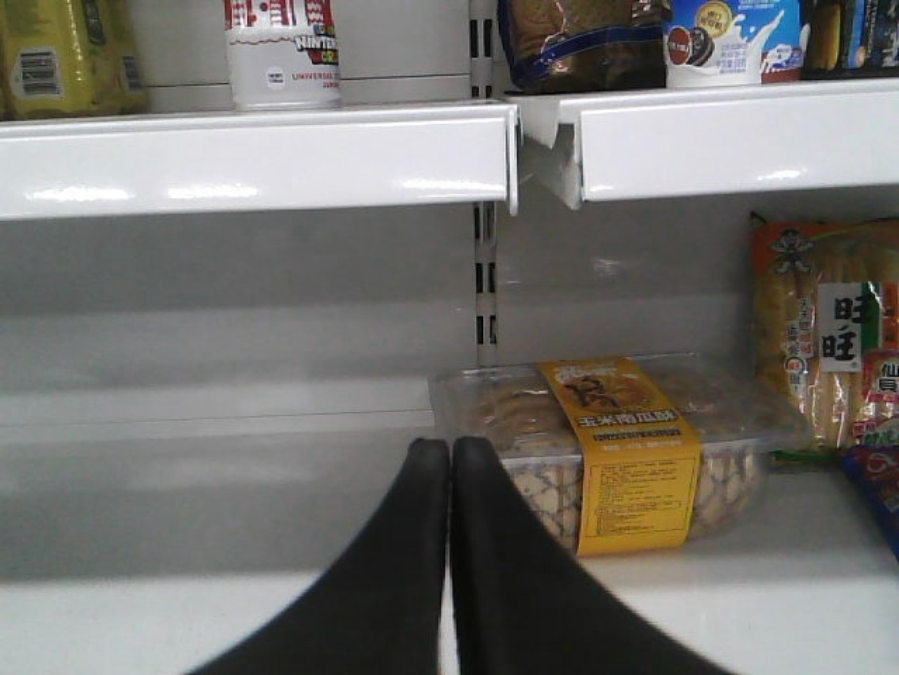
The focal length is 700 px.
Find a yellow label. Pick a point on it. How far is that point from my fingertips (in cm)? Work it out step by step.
Where the fingertips would meet: at (449, 490), depth ≈ 12.0 cm
Yellow label: at (641, 449), depth ≈ 42.6 cm
Ahead = object depth − fingertip depth = 42.6 − 12.0 = 30.6 cm
Right of the fingertips ≈ 11.7 cm
Down from the fingertips ≈ 5.1 cm
Total distance = √(ahead² + right² + down²) = √(30.6² + 11.7² + 5.1²) = 33.2 cm
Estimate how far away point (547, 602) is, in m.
0.071
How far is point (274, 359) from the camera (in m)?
0.641
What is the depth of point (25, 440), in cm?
66.5
